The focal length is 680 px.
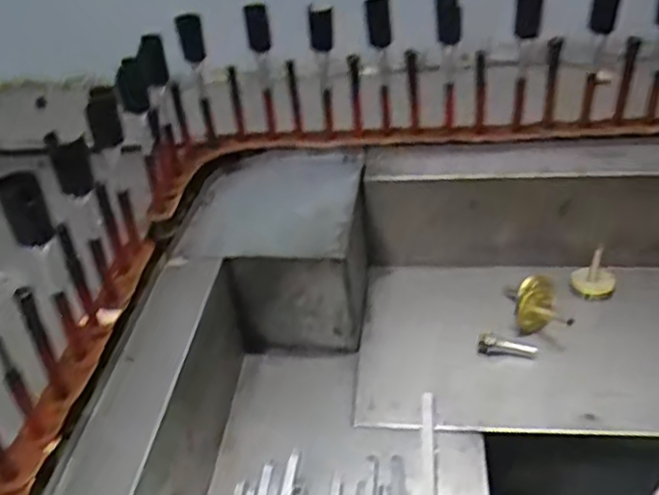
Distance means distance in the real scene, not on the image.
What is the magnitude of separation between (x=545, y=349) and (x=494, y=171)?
28.0cm

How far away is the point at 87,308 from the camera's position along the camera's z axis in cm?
78.9

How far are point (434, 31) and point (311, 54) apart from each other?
18.8 cm

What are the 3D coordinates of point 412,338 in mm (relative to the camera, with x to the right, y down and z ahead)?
(116, 127, 952)

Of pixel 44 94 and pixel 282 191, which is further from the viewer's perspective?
pixel 44 94

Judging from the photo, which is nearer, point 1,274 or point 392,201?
point 1,274

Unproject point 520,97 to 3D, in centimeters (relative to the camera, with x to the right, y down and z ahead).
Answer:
(31.3, -24.5, 112.5)

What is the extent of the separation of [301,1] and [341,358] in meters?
0.514

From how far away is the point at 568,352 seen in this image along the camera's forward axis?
0.988 metres

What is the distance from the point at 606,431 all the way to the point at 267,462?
431 millimetres

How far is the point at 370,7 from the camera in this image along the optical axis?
0.970m

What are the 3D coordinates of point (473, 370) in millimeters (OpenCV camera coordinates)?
(203, 173, 962)

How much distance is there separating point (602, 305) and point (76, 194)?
774 mm

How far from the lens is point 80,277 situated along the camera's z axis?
2.542ft

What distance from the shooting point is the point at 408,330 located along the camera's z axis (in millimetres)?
956

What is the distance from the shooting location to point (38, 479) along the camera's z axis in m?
0.646

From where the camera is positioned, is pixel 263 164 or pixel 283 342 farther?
pixel 263 164

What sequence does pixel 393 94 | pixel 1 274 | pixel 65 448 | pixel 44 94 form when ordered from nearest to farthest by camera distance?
pixel 65 448 < pixel 1 274 < pixel 393 94 < pixel 44 94

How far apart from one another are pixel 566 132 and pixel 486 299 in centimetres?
30.6

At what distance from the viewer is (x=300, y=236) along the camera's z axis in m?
1.194

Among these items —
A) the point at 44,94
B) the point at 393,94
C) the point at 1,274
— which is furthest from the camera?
the point at 44,94

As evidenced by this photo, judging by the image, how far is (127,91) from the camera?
885 mm

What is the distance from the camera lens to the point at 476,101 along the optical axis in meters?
1.076
